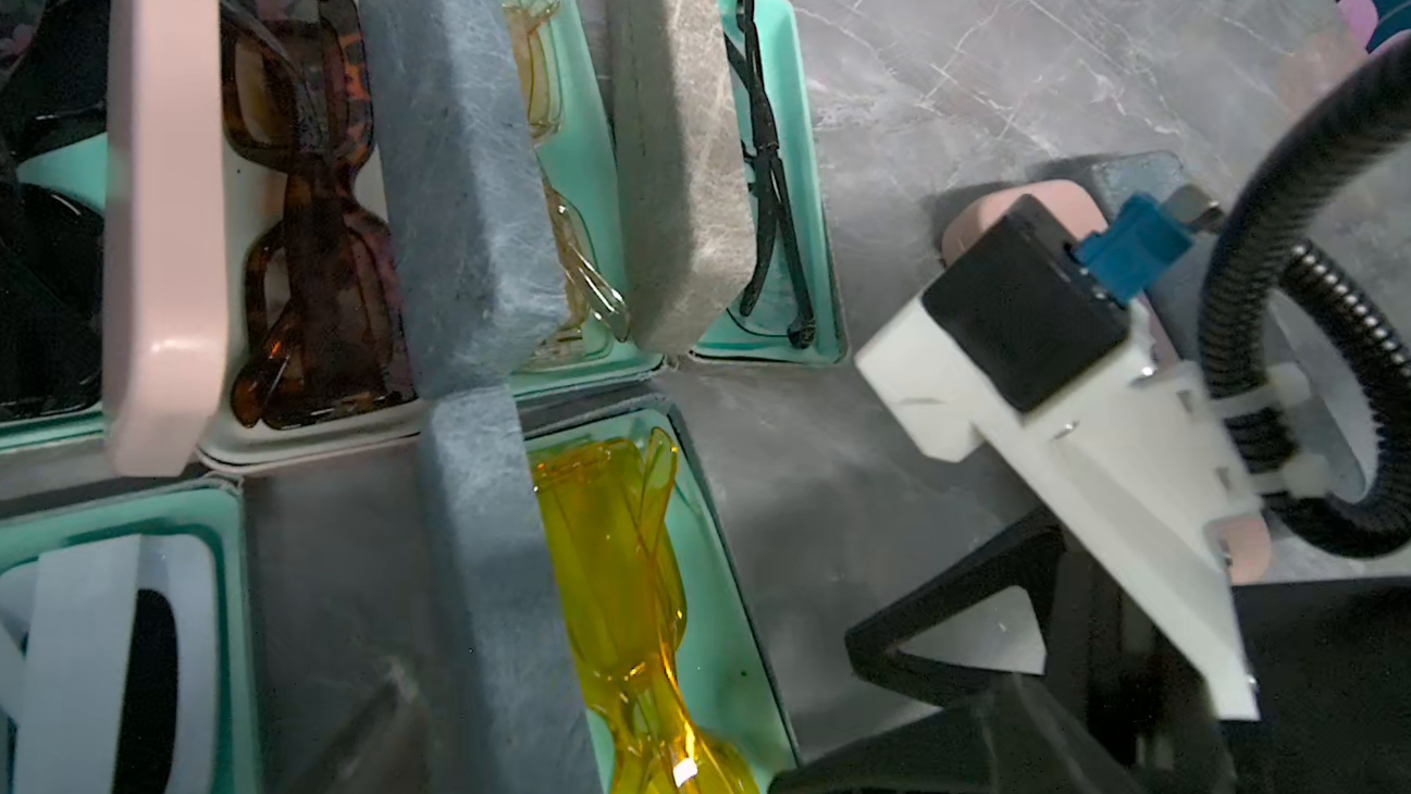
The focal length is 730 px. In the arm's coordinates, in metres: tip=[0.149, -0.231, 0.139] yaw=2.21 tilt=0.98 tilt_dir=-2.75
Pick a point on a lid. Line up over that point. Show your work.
Lid: at (504, 660)
Where the gripper would land: (563, 704)
Error right in the picture ≈ -0.025 m
Error up in the picture ≈ 0.007 m
Picture right, in the arm's axes = (cos(yaw), sin(yaw)) = (cos(2.21), sin(2.21)) = (-0.597, 0.803)
Picture up, in the arm's axes = (-sin(yaw), cos(yaw)) = (-0.803, -0.597)
Move = error right × picture right + error up × picture up = -0.025 × (-0.597, 0.803) + 0.007 × (-0.803, -0.597) = (0.009, -0.024) m
Target = tip + move = (0.149, -0.231) + (0.009, -0.024) = (0.158, -0.255) m
Distance to move = √(0.009² + (-0.024)²) = 0.026 m
Already lined up (within 0.02 m)? 0.026 ≥ 0.02, so no
